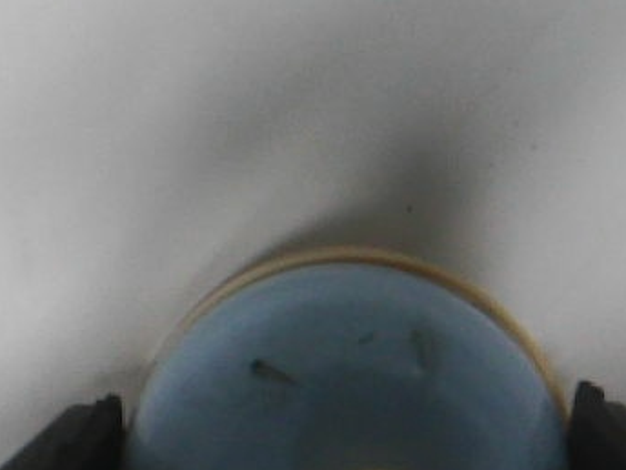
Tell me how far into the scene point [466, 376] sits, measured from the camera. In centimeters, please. It's roughly 10.0 cm from the lens.
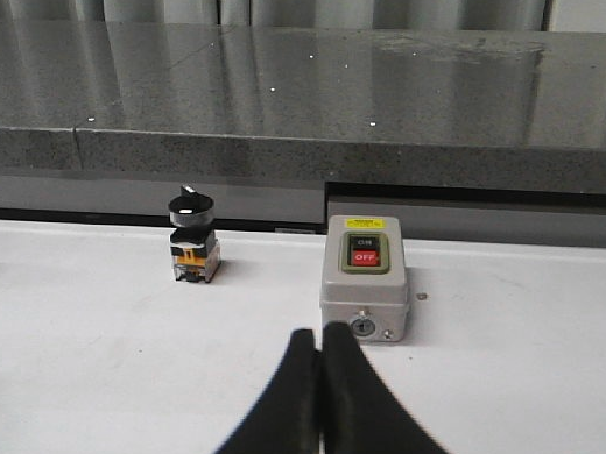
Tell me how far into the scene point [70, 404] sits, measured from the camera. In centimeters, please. It's roughly 35.3 cm from the lens.
